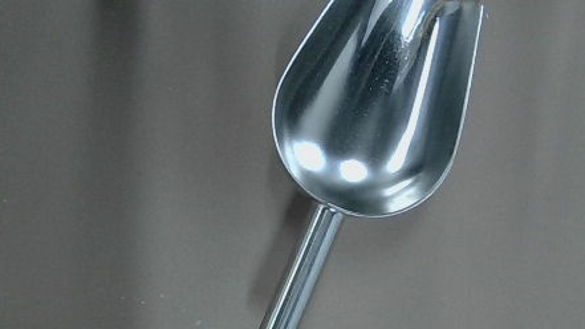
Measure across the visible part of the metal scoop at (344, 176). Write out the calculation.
Physical size ≈ 7.6 cm
Endpoints: (279, 154), (421, 202)
Size in pixels = √((421 − 279)² + (202 − 154)²) = 150 px
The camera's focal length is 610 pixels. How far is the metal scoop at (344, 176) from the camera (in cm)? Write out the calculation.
Distance from the camera = focal length × physical size / size in pixels = 610 × 7.6 / 150 = 30.9 cm
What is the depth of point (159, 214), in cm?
34.4
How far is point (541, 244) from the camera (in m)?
0.358
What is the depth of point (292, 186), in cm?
34.7
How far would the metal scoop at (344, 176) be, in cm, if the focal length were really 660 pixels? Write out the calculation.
Distance from the camera = focal length × physical size / size in pixels = 660 × 7.6 / 150 = 33.4 cm
